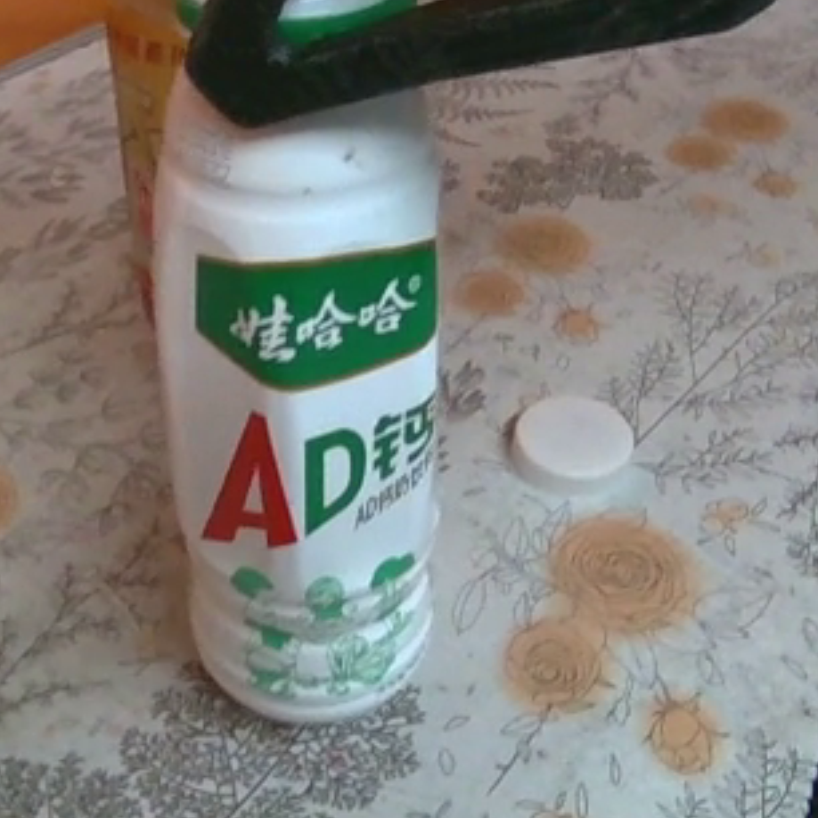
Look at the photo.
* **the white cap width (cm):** 4.2
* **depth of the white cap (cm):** 35.0
